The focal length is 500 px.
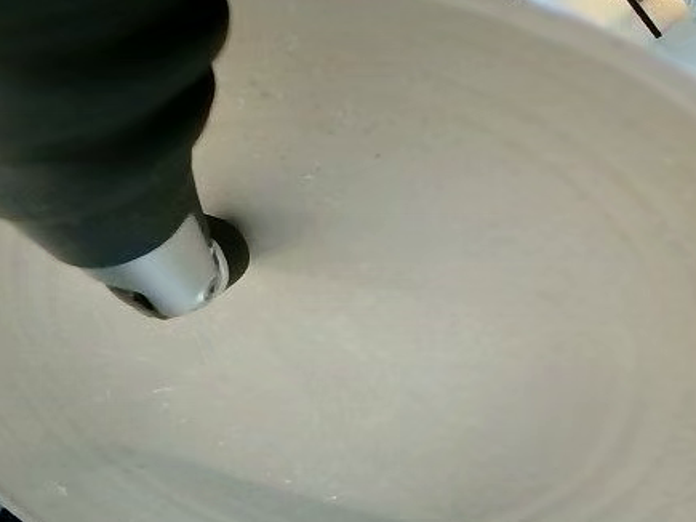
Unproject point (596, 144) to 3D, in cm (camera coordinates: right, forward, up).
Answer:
(4.2, 9.4, 2.0)

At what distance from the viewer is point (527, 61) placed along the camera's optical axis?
75 mm

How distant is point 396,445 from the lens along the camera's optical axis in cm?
16.6

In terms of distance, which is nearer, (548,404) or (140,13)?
(140,13)

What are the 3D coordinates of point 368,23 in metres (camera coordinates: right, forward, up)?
(0.003, 0.074, 0.034)

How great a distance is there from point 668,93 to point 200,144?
3.13 inches

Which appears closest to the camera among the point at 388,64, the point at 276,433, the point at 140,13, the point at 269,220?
the point at 140,13

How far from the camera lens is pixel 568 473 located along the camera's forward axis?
0.489ft

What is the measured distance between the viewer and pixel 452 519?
0.166m

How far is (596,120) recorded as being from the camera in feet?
0.285

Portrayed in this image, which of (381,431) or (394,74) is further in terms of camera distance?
(381,431)

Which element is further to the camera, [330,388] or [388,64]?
[330,388]

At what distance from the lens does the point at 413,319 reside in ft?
0.482

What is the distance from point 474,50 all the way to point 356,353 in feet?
0.327

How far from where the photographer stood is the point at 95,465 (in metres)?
0.164

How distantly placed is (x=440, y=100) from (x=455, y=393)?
0.306ft

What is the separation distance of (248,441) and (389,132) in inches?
4.68

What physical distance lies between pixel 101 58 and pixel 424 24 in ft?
0.141

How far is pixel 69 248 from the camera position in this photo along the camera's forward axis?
6.8cm

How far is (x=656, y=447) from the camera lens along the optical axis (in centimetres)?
13.4

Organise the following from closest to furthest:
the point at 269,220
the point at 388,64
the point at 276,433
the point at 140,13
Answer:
the point at 140,13
the point at 388,64
the point at 269,220
the point at 276,433

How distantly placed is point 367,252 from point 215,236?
1.63 inches

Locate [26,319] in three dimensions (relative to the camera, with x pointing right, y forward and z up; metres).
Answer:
(-0.087, 0.126, -0.016)
